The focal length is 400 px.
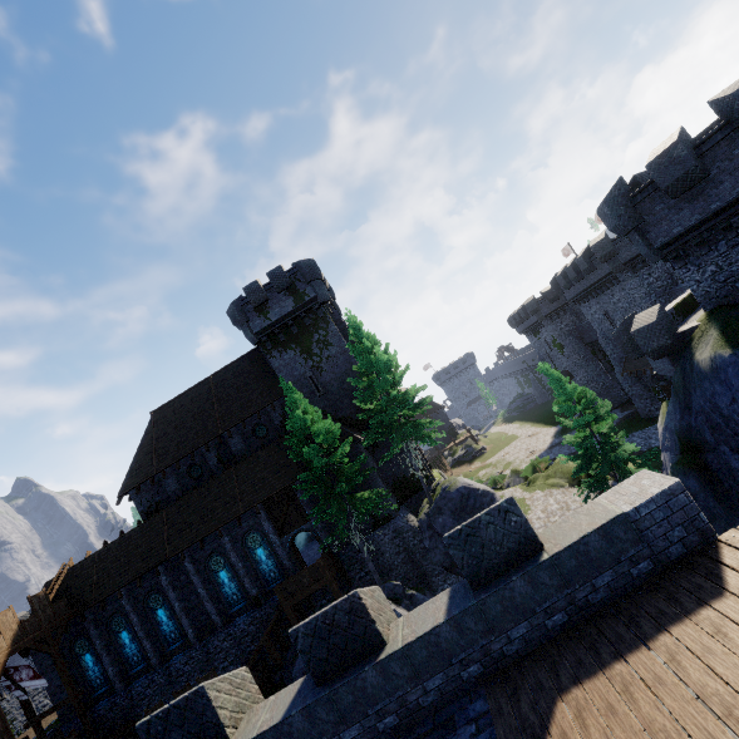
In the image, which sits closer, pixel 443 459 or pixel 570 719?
pixel 570 719

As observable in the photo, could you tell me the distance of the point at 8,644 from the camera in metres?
23.6

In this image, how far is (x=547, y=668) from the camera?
557 centimetres

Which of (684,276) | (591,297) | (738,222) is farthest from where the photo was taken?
(591,297)

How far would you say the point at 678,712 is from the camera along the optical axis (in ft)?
13.3

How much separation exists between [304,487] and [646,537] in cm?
2060

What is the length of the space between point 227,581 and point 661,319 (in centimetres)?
3046

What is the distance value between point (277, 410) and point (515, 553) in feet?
87.7

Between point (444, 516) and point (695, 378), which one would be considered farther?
point (444, 516)

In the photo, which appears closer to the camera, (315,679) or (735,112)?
(315,679)

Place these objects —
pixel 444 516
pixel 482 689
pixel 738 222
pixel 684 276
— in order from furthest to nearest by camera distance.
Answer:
pixel 444 516, pixel 684 276, pixel 738 222, pixel 482 689

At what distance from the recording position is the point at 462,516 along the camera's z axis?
24.3m

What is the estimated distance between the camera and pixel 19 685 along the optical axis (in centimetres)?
2553

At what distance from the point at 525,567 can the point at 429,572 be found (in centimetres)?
2136

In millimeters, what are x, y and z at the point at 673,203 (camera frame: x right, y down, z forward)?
(12597, -6853, 16172)

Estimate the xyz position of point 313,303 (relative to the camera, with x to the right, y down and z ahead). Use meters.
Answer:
(-4.40, -5.21, 31.68)

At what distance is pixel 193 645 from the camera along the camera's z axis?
2731 cm

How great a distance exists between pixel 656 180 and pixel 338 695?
789 inches

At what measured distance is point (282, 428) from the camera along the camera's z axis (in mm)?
31278

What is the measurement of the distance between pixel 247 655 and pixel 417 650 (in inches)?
1034

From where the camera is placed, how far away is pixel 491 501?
25545mm

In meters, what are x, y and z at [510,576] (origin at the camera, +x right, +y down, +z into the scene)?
(2.22, 3.26, 6.28)

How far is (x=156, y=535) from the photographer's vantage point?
29.4 metres
